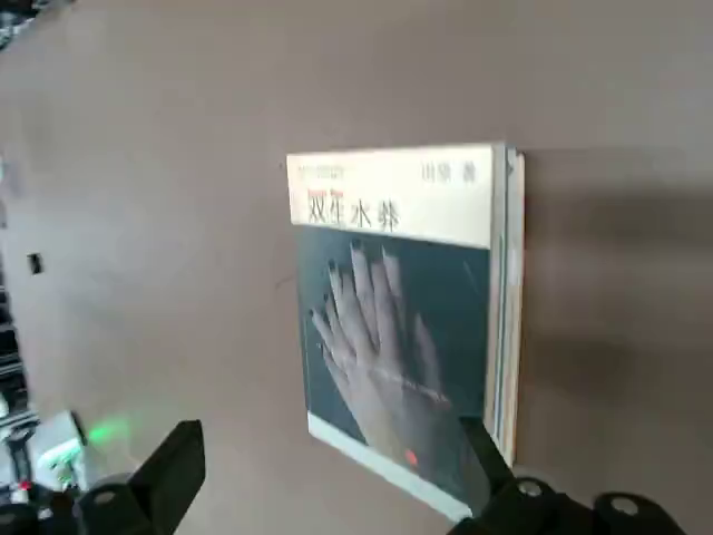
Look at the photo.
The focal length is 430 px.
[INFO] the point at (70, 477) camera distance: 113.0 cm
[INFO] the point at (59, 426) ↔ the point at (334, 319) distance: 120.7 cm
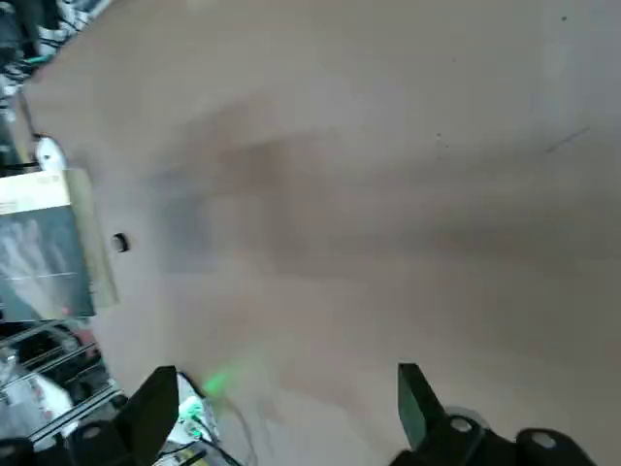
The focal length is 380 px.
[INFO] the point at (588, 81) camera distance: 35.4 cm
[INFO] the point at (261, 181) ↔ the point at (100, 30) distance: 55.4 cm
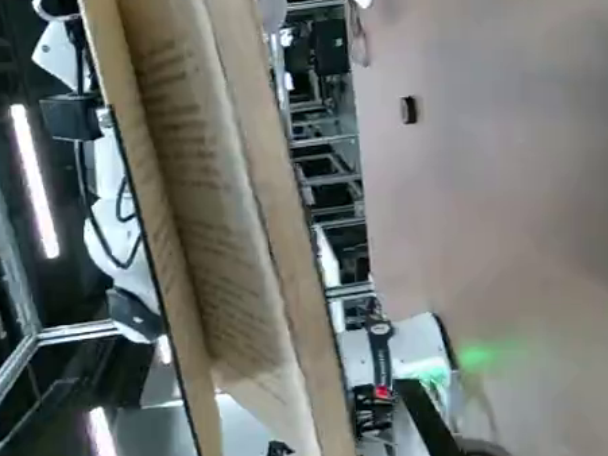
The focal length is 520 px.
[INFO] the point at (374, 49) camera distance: 127.3 cm
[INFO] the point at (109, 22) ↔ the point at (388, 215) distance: 120.9 cm
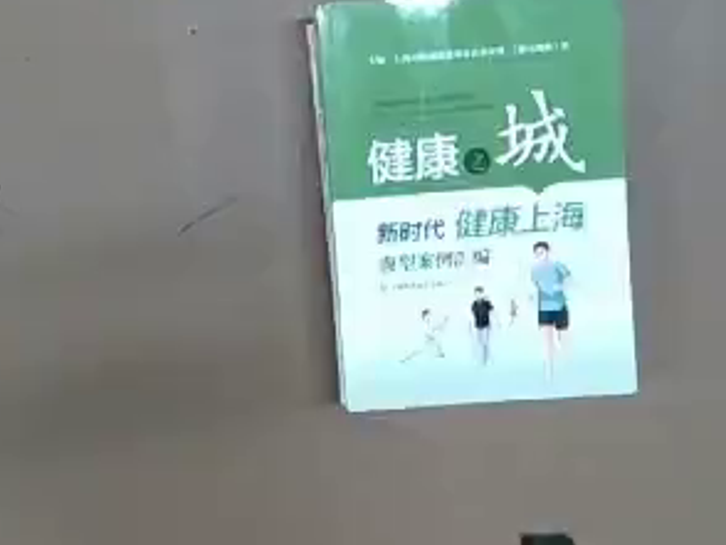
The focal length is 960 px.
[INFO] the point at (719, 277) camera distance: 62.1 cm
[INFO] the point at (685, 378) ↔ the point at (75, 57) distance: 43.5 cm
